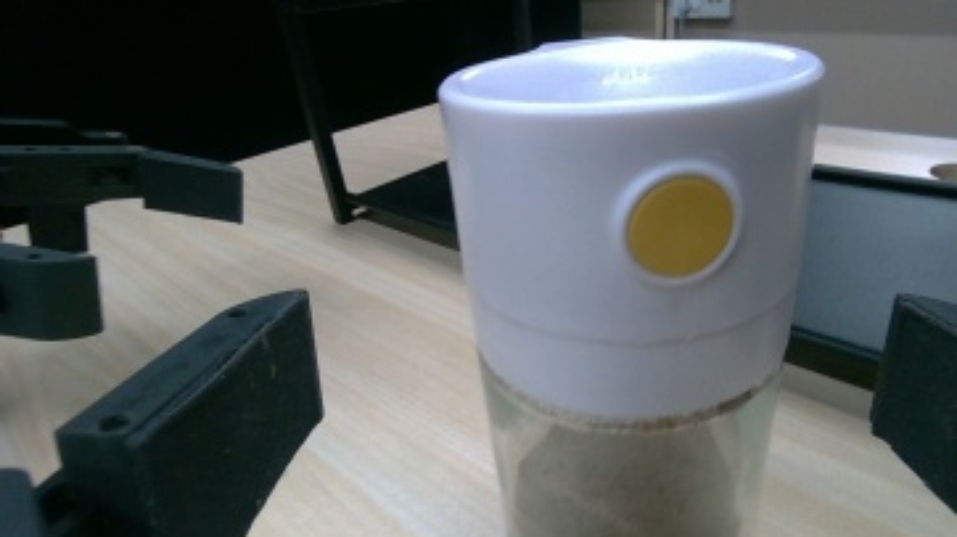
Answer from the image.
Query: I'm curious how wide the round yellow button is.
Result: 0.6 inches
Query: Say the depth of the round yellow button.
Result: 3.0 inches
